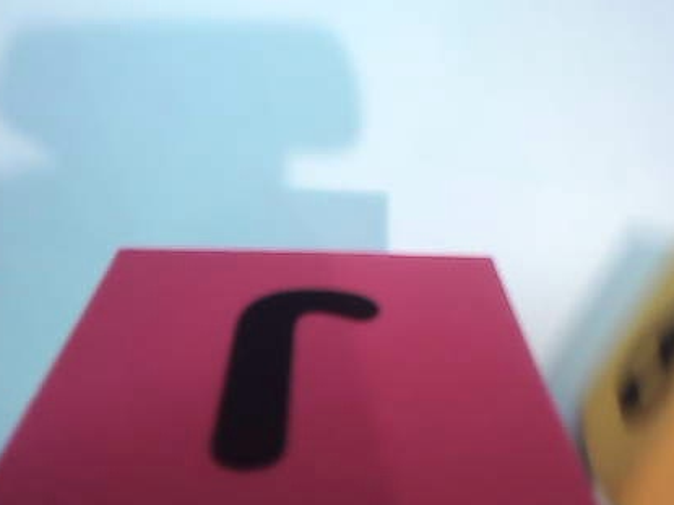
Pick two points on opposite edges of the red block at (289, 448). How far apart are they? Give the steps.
Physical size: about 4.9 cm
Edges: (5, 448), (572, 448)
Size in the image = 572 - 5 = 567 px
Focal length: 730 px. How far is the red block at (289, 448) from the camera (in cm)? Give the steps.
Distance = focal length * physical size / size in the image = 730 * 4.9 / 567 = 6.3 cm
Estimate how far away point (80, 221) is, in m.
0.181
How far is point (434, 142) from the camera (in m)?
0.171
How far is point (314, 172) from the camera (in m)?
0.174
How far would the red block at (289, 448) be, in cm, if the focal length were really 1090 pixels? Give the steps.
Distance = focal length * physical size / size in the image = 1090 * 4.9 / 567 = 9.4 cm
